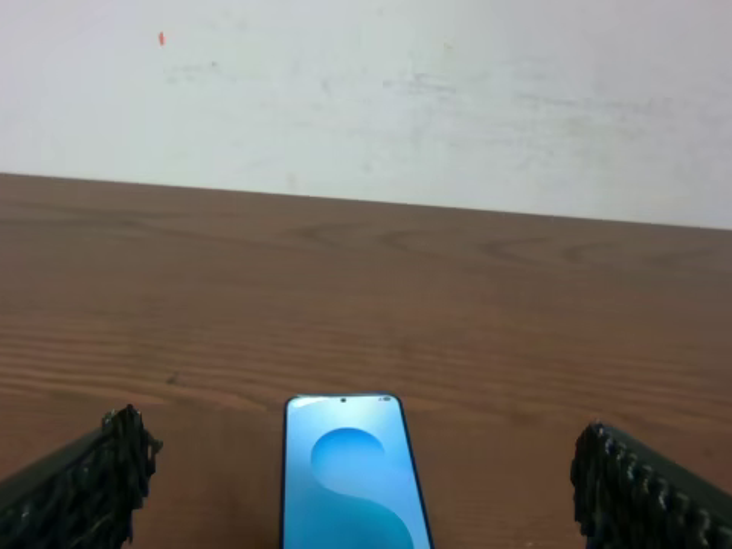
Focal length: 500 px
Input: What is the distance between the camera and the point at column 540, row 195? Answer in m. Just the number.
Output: 0.623
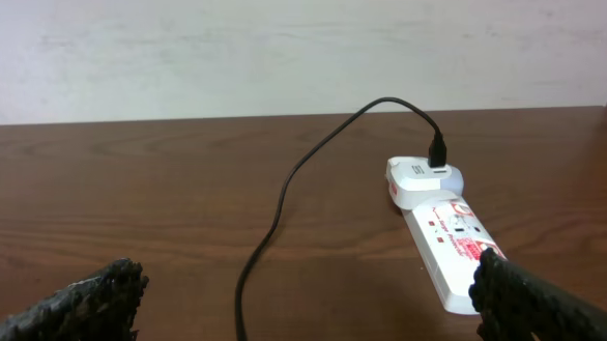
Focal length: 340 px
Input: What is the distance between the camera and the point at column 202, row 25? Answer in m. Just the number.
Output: 0.528
